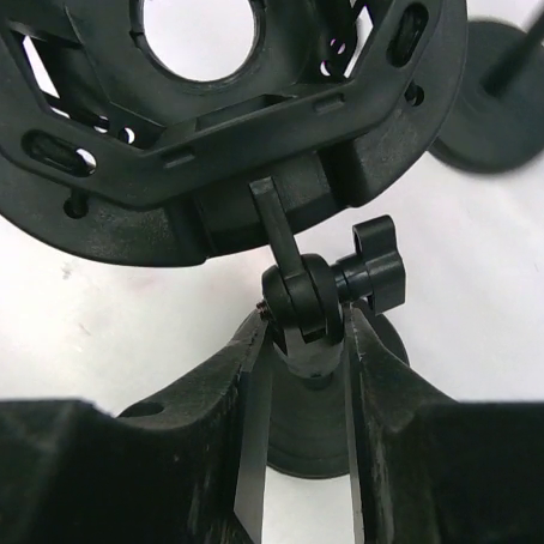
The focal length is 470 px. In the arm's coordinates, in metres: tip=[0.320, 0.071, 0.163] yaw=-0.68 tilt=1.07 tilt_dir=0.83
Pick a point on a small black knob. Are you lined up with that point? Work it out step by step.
Small black knob: pixel (372, 273)
Spot straight below the gripper: (310, 321)
Gap right in the image ~ 0.013 m
Gap up in the image ~ 0.009 m
Image right, in the arm's axes = (cos(yaw), sin(yaw)) = (cos(-0.68), sin(-0.68)) = (0.778, -0.629)
Image up, in the arm's axes = (-sin(yaw), cos(yaw)) = (0.629, 0.778)
Move = gap right * image right + gap up * image up = 0.013 * (0.778, -0.629) + 0.009 * (0.629, 0.778) = (0.016, -0.001) m
New position = tip + move = (0.320, 0.071) + (0.016, -0.001) = (0.336, 0.070) m
Length of the move = sqrt(0.016**2 + (-0.001)**2) = 0.016 m
Lined up (within 0.02 m)? 0.016 < 0.02, so yes
